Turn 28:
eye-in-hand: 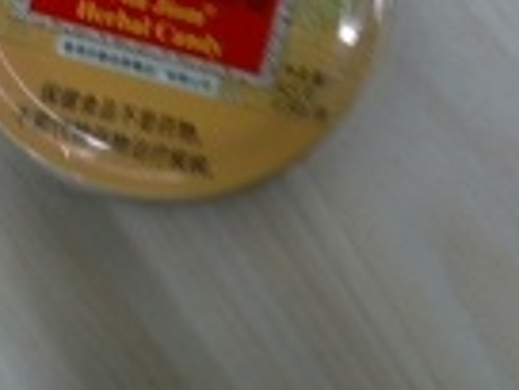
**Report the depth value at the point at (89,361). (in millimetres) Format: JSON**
{"result_mm": 145}

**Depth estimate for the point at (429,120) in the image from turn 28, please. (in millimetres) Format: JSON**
{"result_mm": 153}

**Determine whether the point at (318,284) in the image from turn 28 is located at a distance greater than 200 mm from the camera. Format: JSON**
{"result": false}

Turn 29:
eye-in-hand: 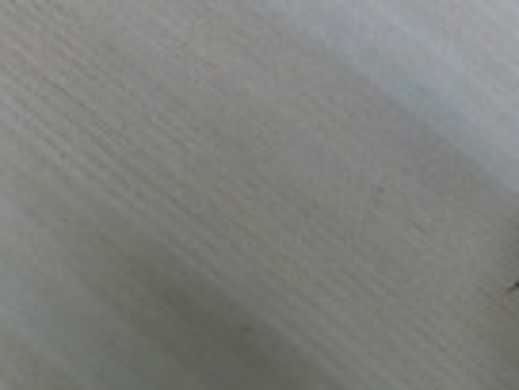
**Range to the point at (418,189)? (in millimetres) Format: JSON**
{"result_mm": 168}

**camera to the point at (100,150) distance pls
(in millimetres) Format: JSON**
{"result_mm": 159}

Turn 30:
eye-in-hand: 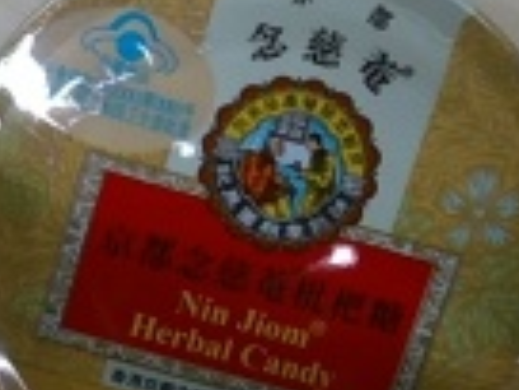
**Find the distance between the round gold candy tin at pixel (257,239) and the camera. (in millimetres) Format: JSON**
{"result_mm": 84}

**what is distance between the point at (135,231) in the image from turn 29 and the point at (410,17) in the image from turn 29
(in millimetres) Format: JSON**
{"result_mm": 71}

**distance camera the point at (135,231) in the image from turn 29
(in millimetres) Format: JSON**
{"result_mm": 158}

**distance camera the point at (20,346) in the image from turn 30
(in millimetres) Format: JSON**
{"result_mm": 84}

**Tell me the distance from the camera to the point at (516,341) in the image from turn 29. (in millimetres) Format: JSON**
{"result_mm": 168}

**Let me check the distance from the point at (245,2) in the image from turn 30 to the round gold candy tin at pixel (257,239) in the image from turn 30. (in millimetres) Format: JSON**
{"result_mm": 23}

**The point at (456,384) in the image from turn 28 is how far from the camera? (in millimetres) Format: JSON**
{"result_mm": 155}

